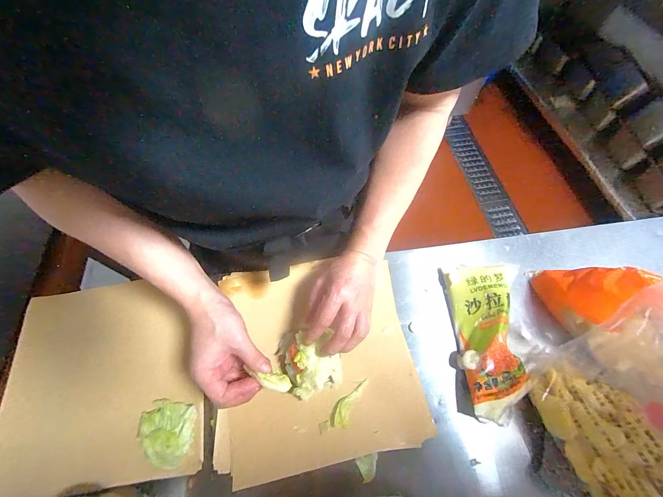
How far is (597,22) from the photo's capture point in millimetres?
1474

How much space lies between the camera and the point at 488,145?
7.212 feet

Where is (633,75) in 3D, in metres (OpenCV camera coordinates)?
(1.456, -0.837, 1.363)

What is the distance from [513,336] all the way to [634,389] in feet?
0.522

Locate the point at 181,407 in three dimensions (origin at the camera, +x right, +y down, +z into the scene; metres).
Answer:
(-0.221, 0.236, 0.418)

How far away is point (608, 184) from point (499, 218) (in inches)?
20.17

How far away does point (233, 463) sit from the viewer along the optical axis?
40.4 cm

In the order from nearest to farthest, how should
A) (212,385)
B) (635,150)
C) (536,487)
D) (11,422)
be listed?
1. (212,385)
2. (11,422)
3. (536,487)
4. (635,150)

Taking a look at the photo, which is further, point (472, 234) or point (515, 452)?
point (472, 234)

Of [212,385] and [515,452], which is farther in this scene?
[515,452]

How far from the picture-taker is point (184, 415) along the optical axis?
0.406 metres

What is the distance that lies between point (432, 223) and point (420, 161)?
4.724ft

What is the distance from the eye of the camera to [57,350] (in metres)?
0.517

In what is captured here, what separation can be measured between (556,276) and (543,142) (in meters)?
1.891

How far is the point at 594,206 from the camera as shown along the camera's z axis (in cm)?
154.5

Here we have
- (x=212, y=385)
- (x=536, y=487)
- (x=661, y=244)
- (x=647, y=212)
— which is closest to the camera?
(x=212, y=385)

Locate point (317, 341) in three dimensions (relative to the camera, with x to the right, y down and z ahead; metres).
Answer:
(-0.021, 0.136, 0.410)

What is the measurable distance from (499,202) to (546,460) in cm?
151.7

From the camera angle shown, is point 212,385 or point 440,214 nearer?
point 212,385

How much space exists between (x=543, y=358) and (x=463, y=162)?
5.364 ft

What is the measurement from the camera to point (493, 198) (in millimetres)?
1674

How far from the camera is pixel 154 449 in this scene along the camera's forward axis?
377mm

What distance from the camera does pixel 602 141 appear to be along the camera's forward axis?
1.504m
